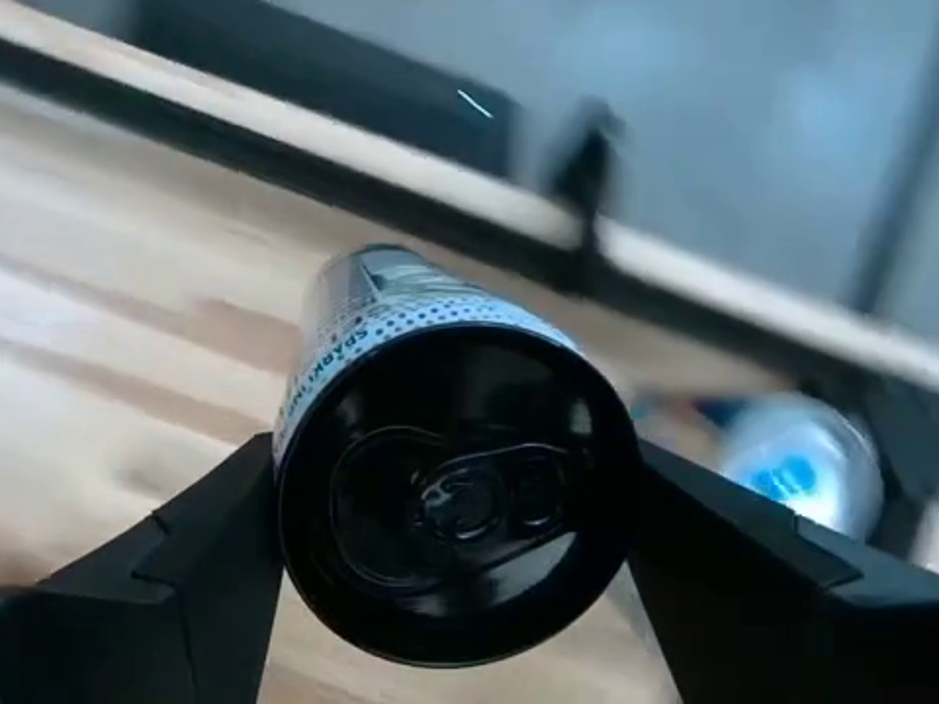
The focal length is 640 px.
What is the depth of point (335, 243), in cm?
35.1
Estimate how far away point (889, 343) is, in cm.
34.1
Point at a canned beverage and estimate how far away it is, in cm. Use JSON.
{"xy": [458, 446], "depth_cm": 9.2}
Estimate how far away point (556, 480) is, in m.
0.094
